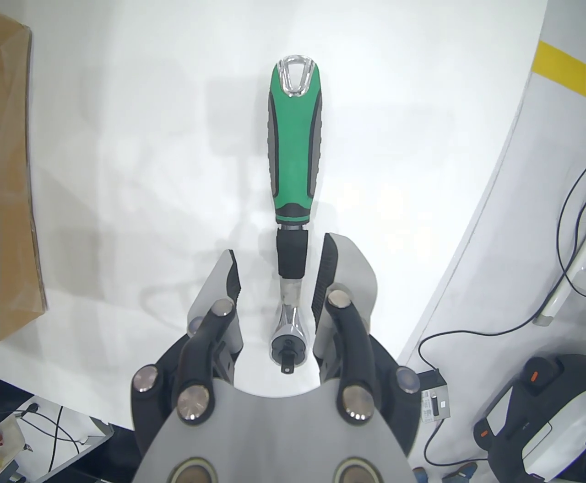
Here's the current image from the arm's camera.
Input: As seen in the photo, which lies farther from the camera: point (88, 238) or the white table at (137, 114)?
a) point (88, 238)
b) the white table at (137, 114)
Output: a)
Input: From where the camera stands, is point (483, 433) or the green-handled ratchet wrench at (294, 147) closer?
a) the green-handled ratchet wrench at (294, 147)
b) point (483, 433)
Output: a)
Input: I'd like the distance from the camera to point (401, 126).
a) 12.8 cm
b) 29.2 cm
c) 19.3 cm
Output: a)
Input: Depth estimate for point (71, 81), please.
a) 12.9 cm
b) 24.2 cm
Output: a)
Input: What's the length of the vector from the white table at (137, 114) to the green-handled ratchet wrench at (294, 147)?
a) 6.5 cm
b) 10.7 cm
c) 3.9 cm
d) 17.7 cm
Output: b)
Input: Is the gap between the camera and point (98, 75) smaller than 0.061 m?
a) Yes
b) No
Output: b)
